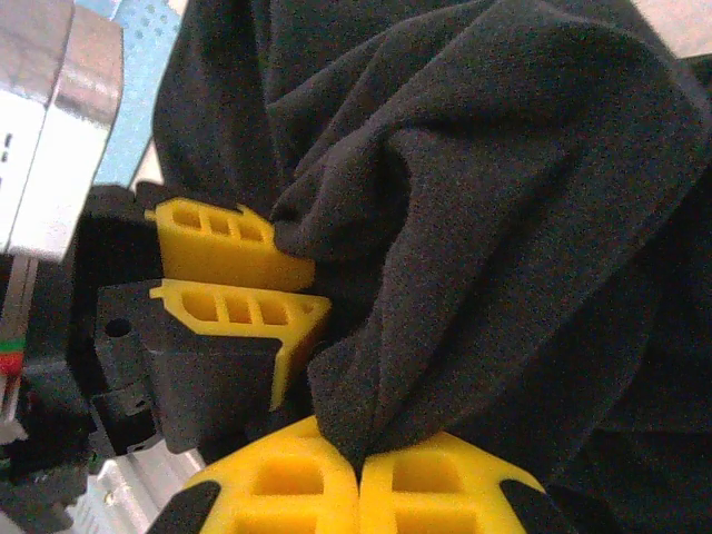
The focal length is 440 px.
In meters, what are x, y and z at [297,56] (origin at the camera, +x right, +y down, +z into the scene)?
(-0.025, -0.100, 0.204)

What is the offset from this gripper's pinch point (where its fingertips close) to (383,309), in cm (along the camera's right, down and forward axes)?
(0.4, -2.8, -2.2)

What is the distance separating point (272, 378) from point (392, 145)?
0.258 feet

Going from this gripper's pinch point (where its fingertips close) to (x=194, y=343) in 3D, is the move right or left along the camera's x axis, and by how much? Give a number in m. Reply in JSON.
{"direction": "left", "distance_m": 0.041}

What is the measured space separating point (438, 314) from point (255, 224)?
11.2 centimetres

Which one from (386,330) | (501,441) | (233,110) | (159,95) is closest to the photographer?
(386,330)

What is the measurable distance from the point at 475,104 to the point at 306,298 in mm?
91

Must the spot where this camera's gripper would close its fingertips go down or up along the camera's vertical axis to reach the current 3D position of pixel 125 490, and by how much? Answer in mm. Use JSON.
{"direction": "down", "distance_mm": 136}

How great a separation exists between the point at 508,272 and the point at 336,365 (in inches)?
1.36

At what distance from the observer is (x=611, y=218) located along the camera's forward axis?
66mm

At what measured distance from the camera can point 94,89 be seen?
76 millimetres

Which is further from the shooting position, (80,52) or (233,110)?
(233,110)

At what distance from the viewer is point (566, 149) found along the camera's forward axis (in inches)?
2.68

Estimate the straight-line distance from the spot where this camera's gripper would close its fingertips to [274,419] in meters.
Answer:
0.054

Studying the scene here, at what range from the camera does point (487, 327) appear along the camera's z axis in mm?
70

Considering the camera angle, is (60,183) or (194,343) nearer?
(60,183)

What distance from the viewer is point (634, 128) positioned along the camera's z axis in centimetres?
6.6

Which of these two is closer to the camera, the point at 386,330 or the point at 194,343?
the point at 386,330

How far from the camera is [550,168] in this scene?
67 mm

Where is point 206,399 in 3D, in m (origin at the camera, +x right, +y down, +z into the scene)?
(-0.040, 0.037, 0.122)

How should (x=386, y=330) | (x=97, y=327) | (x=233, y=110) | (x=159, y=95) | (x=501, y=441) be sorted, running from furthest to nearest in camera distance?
(x=159, y=95) → (x=233, y=110) → (x=501, y=441) → (x=97, y=327) → (x=386, y=330)

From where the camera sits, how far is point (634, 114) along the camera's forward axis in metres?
0.066

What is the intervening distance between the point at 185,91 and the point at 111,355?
0.730 feet

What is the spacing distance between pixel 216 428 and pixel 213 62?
0.211 metres

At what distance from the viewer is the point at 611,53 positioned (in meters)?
0.066

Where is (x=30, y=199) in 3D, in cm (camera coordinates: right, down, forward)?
(-6.2, -1.3, 8.4)

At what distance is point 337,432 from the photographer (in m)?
0.073
